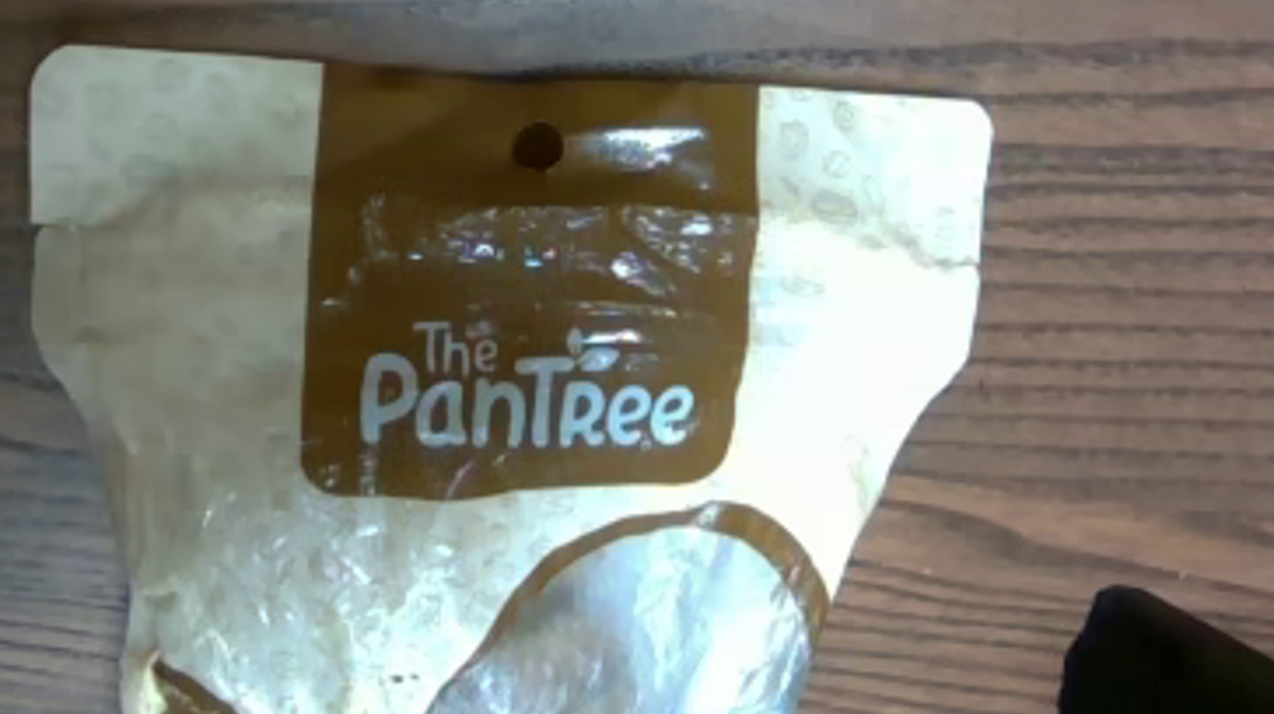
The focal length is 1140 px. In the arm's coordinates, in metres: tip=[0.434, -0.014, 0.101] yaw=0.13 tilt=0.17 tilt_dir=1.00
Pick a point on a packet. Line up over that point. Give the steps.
Packet: pixel (505, 344)
Going straight down, the gripper lands at: (403, 300)
Offset right in the picture ~ 0.015 m
Offset up in the picture ~ -0.007 m
Picture right, in the arm's axes = (cos(yaw), sin(yaw)) = (cos(0.13), sin(0.13)) = (0.992, 0.130)
Picture up, in the arm's axes = (-sin(yaw), cos(yaw)) = (-0.130, 0.992)
Move = offset right * picture right + offset up * picture up = 0.015 * (0.992, 0.130) + (-0.007) * (-0.130, 0.992) = (0.016, -0.005) m
New position = tip + move = (0.434, -0.014) + (0.016, -0.005) = (0.450, -0.019) m
Length of the move = sqrt(0.016**2 + (-0.005)**2) = 0.017 m
Already lined up (within 0.02 m)? 0.017 < 0.02, so yes
